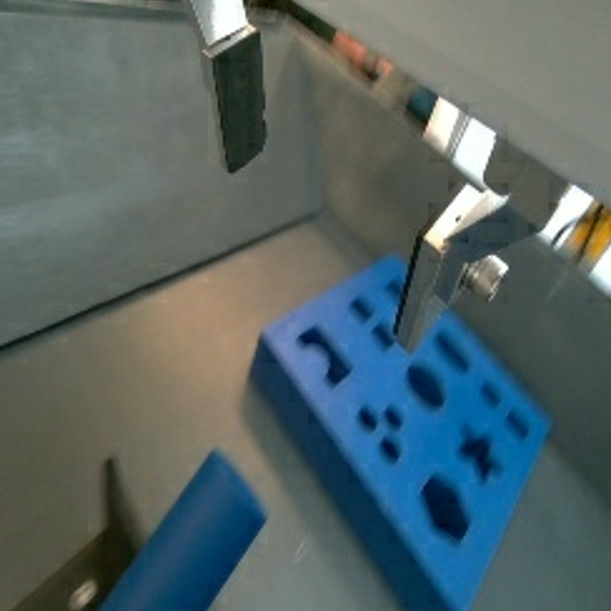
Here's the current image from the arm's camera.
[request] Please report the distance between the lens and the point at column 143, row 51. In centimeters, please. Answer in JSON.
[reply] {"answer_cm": 41.3}
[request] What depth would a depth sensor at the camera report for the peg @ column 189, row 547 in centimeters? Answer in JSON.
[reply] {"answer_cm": 18.1}
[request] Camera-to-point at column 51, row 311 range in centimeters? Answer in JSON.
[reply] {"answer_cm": 34.0}
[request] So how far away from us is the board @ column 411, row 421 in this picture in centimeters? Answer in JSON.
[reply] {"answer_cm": 35.8}
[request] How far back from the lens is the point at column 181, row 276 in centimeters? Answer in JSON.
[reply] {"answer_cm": 43.4}
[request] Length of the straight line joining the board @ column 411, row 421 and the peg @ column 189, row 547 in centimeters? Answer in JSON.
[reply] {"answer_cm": 23.3}
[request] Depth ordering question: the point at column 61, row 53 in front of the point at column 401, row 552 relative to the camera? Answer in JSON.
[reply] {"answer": false}
